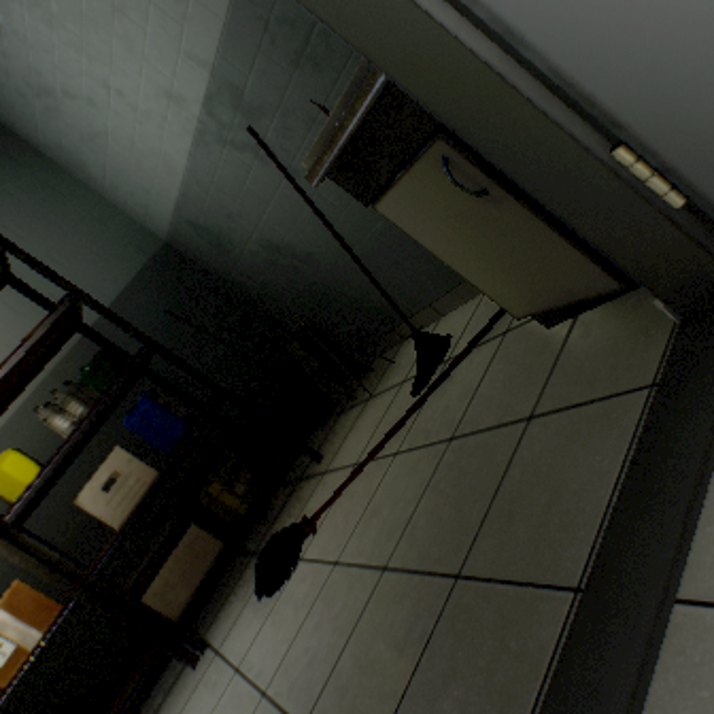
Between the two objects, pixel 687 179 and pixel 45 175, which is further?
pixel 45 175

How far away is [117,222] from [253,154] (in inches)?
70.4

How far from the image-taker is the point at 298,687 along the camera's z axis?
2.29m

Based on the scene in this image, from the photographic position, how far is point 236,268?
460 centimetres

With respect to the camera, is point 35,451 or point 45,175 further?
point 45,175

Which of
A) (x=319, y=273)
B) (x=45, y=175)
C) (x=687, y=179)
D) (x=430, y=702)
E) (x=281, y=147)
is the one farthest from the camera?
(x=45, y=175)

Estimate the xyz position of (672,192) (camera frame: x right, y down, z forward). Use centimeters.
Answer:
(63, -33, 130)

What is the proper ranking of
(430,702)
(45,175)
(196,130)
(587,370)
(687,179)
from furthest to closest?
1. (45,175)
2. (196,130)
3. (587,370)
4. (430,702)
5. (687,179)

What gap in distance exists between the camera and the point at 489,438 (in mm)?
2156

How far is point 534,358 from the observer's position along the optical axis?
2.24m

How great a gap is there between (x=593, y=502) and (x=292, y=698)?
4.36 feet

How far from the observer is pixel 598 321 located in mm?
1982

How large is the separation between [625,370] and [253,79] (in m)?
2.06

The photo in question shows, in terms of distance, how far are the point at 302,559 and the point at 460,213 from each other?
6.22 ft

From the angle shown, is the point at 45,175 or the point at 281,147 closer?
the point at 281,147

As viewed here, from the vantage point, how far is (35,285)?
4.48m

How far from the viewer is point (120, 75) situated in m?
3.41

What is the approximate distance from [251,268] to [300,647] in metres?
2.60

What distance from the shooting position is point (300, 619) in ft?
8.78

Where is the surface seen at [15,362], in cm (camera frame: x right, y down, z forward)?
(-175, 1, 367)

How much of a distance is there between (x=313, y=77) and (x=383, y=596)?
1.96 m

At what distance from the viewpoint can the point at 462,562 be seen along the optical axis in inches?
72.1

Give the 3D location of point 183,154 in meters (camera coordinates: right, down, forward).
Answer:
(-0.94, -1.12, 3.72)
